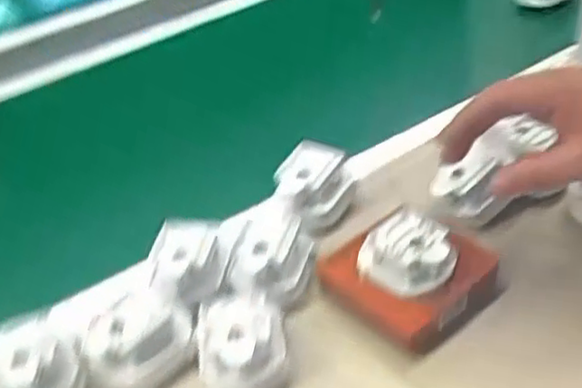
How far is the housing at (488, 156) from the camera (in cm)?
53.7
